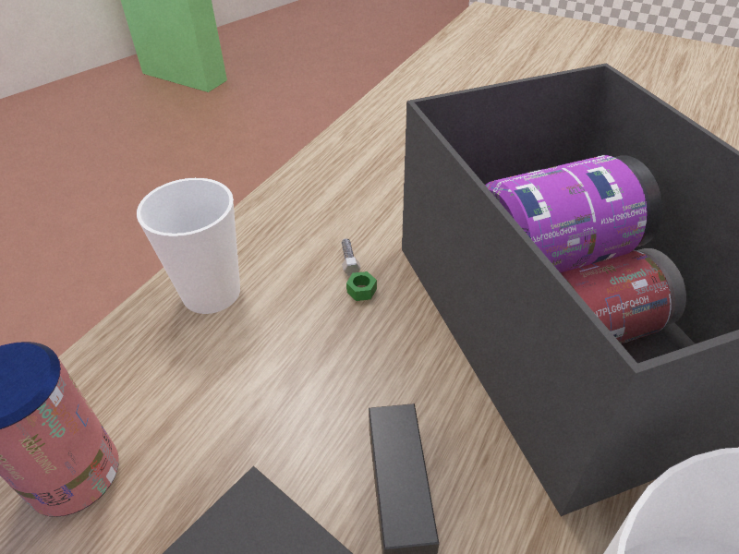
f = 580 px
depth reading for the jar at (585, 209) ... 0.429 m
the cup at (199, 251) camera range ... 0.482 m
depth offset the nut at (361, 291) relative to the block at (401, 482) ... 0.157 m
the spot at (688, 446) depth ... 0.398 m
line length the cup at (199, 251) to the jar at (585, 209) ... 0.309 m
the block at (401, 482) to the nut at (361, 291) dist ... 0.203 m
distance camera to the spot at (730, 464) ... 0.323 m
